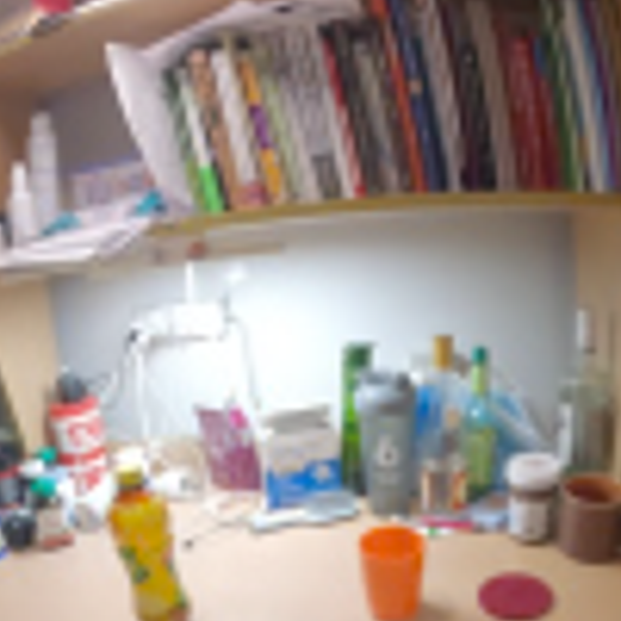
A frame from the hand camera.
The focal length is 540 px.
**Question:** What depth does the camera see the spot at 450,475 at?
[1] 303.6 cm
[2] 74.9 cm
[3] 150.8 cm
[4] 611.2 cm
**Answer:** 2

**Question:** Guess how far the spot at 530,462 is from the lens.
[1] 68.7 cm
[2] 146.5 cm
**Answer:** 1

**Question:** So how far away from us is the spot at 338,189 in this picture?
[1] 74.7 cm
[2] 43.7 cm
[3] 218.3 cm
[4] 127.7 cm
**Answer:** 1

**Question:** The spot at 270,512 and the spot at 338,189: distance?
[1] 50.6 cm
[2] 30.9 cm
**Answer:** 1

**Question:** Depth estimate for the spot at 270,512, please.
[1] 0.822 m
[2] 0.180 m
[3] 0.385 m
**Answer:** 1

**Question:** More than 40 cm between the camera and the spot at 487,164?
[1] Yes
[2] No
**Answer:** 1

